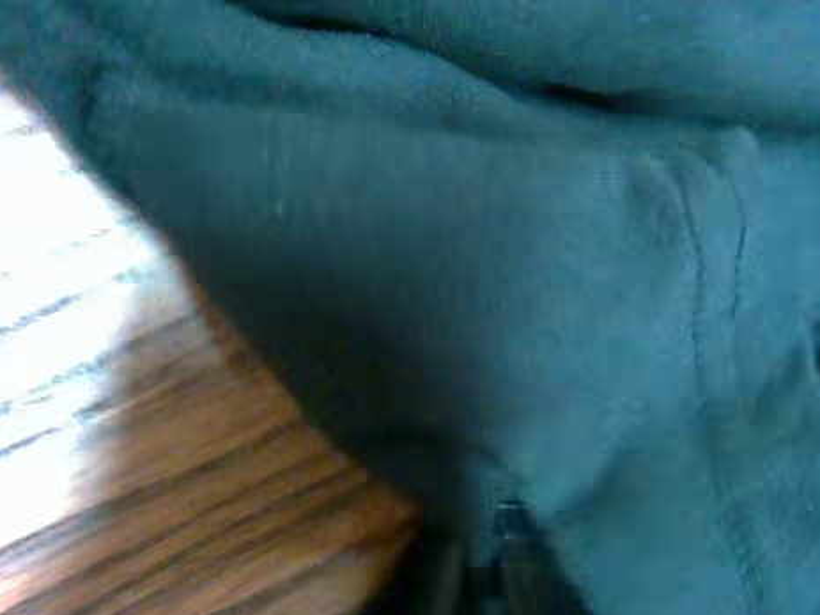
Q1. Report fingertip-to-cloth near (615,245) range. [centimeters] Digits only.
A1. 5.3

